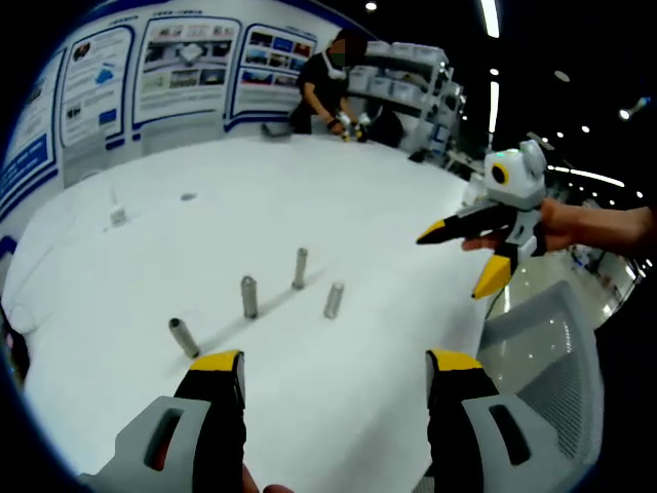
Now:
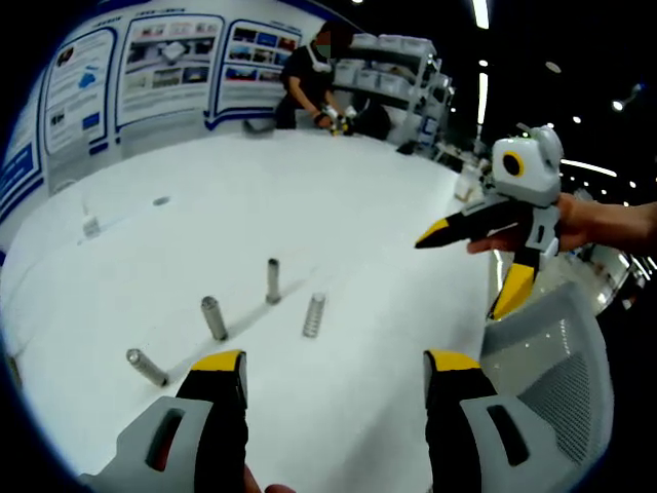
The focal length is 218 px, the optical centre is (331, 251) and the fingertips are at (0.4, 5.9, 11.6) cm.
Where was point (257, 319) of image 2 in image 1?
[282, 303]
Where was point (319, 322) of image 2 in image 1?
[337, 308]
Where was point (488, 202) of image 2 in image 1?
[480, 207]
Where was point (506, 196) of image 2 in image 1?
[496, 202]
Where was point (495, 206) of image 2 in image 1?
[486, 210]
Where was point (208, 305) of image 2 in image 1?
[248, 283]
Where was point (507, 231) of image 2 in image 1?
[498, 232]
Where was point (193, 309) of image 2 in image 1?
[224, 291]
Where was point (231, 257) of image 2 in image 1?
[258, 248]
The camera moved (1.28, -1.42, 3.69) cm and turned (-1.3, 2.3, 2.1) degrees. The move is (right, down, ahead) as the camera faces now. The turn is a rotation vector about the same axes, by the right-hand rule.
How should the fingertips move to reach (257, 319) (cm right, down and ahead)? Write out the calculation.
Match in image 1: (282, 303)
Lens distortion: too large to triangulate
Depth by eye ~ 21.0 cm
Right of the camera ~ -7.8 cm
Down from the camera ~ 7.1 cm
Offset = (right, down, depth) - fingertips = (-7.8, 7.1, 21.0) - (0.4, 5.9, 11.6) = (-8.2, 1.2, 9.4) cm
Between the fingers? no
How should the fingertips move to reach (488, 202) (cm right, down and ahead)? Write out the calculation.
Match in image 1: (480, 207)
Lens distortion: too large to triangulate
Depth by eye ~ 19.8 cm
Right of the camera ~ 17.8 cm
Down from the camera ~ -5.6 cm
Offset = (right, down, depth) - fingertips = (17.8, -5.6, 19.8) - (0.4, 5.9, 11.6) = (17.4, -11.5, 8.2) cm
Between the fingers? no
